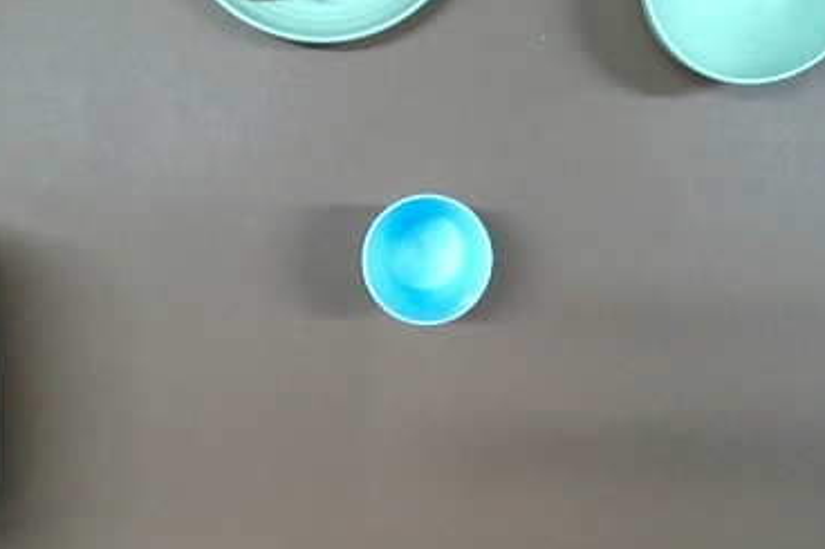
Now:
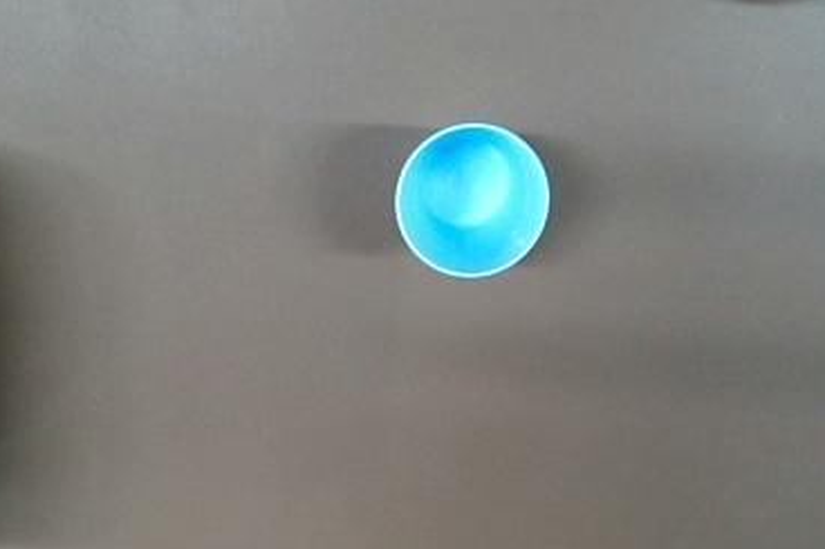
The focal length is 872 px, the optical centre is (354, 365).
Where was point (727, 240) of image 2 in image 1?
[655, 295]
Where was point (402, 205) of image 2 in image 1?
[368, 265]
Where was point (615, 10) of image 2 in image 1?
[543, 104]
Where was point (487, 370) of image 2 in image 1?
[452, 418]
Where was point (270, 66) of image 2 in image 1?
[254, 157]
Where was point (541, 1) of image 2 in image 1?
[481, 98]
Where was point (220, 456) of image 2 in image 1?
[214, 504]
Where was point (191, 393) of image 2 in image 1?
[188, 446]
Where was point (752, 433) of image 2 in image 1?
[694, 468]
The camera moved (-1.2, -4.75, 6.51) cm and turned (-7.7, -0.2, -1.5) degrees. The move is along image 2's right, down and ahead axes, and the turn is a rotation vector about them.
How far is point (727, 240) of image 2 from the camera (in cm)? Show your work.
Same point in image 1: (655, 295)
Lens distortion: small
With the camera's turn undone = (655, 295) rotated by (7.7, 0.2, 1.5) degrees = (668, 183)
Disparity in x = 668 - 727 = -59 px
Pixels from centre = 668 - 354 = 314 px
Depth = (focal length * move right - pixels from centre * move ahead) / disparity = (872 * (-1.2) - 314 * 6.51) / (-59) = (-1046.4 - 2044.14) / (-59) = -3090.54 / (-59) = 52.4 cm
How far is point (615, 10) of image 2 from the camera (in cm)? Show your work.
Same point in image 1: (543, 104)
Lens distortion: small
With the camera's turn undone = (543, 104) rotated by (7.7, 0.2, 1.5) degrees = (565, -25)
Disparity in x = 565 - 615 = -50 px
Pixels from centre = 565 - 354 = 211 px
Depth = (focal length * move right - pixels from centre * move ahead) / disparity = (872 * (-1.2) - 211 * 6.51) / (-50) = (-1046.4 - 1373.61) / (-50) = -2420.01 / (-50) = 48.4 cm
